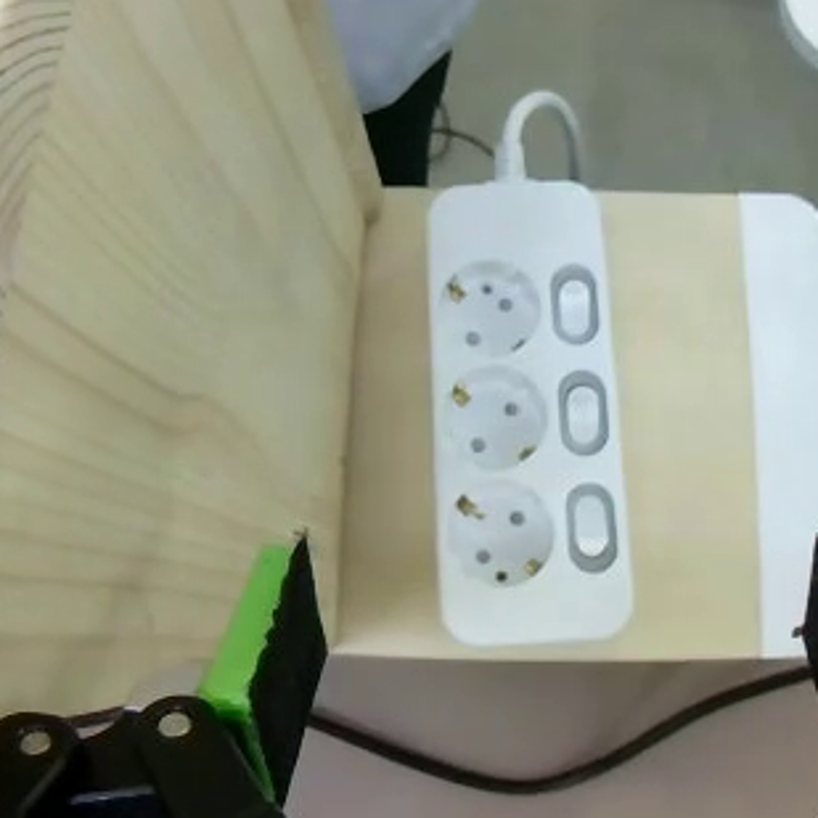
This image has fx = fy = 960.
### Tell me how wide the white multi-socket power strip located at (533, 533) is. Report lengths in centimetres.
6.7 centimetres

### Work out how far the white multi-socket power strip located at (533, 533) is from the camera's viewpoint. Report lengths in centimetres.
33.4 centimetres

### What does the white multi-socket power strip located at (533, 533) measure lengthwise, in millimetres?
176 millimetres

